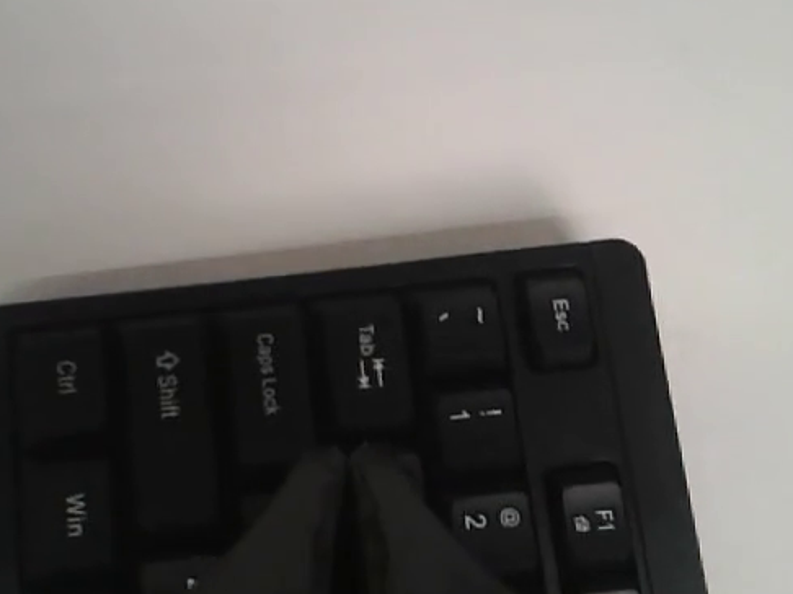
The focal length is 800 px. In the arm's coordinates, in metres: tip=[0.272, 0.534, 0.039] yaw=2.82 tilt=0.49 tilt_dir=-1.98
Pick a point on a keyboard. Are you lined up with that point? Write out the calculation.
Keyboard: pixel (121, 431)
Where the gripper would land: (328, 514)
Gap right in the picture: about -0.039 m
Gap up in the picture: about 0.016 m
Picture right, in the arm's axes = (cos(yaw), sin(yaw)) = (cos(2.82), sin(2.82)) = (-0.949, 0.316)
Picture up, in the arm's axes = (-sin(yaw), cos(yaw)) = (-0.316, -0.949)
Move = gap right * picture right + gap up * picture up = -0.039 * (-0.949, 0.316) + 0.016 * (-0.316, -0.949) = (0.032, -0.028) m
Target = tip + move = (0.272, 0.534) + (0.032, -0.028) = (0.304, 0.506) m
Distance to move = sqrt(0.032^2 + (-0.028)^2) = 0.043 m
Lined up (within 0.02 m)? 0.043 >= 0.02, so no
